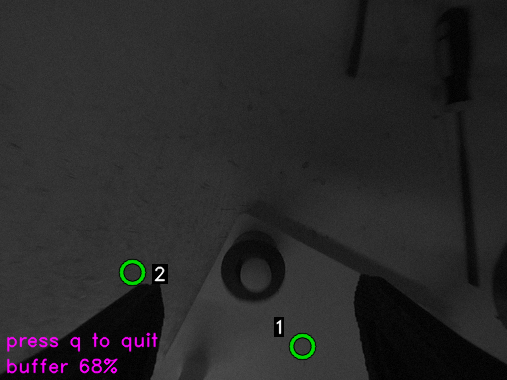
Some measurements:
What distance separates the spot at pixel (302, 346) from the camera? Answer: about 7.6 inches
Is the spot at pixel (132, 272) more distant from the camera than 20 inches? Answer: no
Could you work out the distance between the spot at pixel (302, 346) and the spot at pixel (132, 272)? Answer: about 4.7 inches
